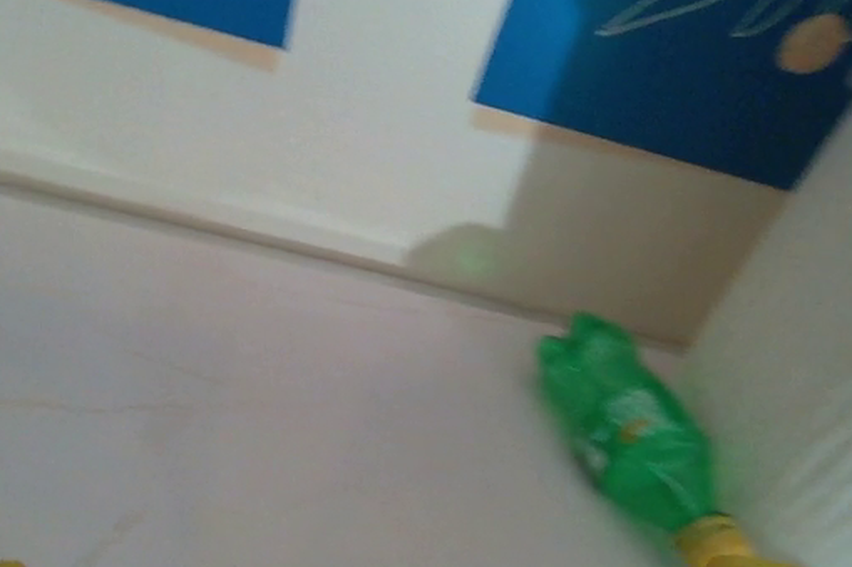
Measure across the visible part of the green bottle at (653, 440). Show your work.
True span: about 6.1 cm
Endpoints: (596, 485), (688, 415)
Span in the image = sqrt((688 - 596)^2 + (485 - 415)^2) = 116 px
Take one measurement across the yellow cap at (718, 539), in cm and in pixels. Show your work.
True span: about 2.9 cm
Endpoints: (680, 554), (740, 532)
Span in the image = sqrt((740 - 680)^2 + (554 - 532)^2) = 64 px
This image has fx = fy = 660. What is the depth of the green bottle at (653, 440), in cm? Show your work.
Depth = focal length * true span / span in the image = 660 * 6.1 / 116 = 34.7 cm
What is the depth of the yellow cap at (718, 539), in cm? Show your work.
Depth = focal length * true span / span in the image = 660 * 2.9 / 64 = 29.9 cm
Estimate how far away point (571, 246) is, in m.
0.49
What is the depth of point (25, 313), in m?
0.37
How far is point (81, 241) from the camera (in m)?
0.42
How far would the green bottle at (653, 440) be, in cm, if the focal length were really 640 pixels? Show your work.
Depth = focal length * true span / span in the image = 640 * 6.1 / 116 = 33.7 cm
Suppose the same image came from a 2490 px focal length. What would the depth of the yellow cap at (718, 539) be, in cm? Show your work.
Depth = focal length * true span / span in the image = 2490 * 2.9 / 64 = 112.8 cm
